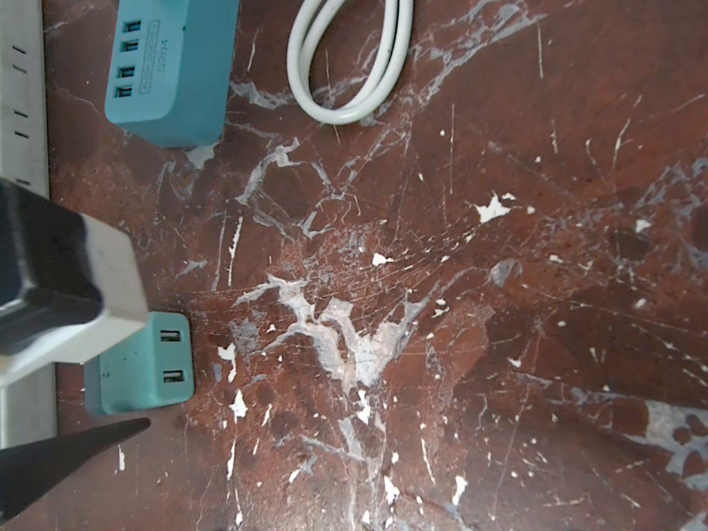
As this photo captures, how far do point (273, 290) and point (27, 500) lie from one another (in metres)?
0.113

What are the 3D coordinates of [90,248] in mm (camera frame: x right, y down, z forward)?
(-71, -4, 135)

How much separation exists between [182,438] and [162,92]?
0.156m

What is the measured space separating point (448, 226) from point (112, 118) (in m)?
0.175

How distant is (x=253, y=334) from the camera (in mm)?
226

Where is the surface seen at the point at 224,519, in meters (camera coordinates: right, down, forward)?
(-0.060, 0.111, 0.221)

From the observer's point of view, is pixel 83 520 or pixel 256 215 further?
pixel 83 520

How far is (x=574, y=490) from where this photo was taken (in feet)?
0.502

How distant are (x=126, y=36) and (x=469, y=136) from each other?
179mm

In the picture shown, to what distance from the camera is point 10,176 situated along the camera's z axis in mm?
295

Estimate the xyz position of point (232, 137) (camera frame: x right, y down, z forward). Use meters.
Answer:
(-0.061, -0.061, 0.249)

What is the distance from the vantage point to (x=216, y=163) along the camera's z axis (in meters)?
0.252

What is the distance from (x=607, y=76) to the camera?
166 millimetres

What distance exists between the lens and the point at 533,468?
161 millimetres

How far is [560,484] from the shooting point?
0.510 ft

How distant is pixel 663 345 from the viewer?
0.147m

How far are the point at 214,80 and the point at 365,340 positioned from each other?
0.476 feet

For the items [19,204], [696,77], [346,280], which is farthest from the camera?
[346,280]

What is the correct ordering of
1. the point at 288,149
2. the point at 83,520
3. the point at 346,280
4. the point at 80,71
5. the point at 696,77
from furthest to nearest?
1. the point at 80,71
2. the point at 83,520
3. the point at 288,149
4. the point at 346,280
5. the point at 696,77

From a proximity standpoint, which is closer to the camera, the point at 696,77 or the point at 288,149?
the point at 696,77

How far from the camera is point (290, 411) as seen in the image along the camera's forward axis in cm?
21.1

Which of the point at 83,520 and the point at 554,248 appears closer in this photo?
the point at 554,248

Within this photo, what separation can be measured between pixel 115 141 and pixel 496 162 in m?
0.225
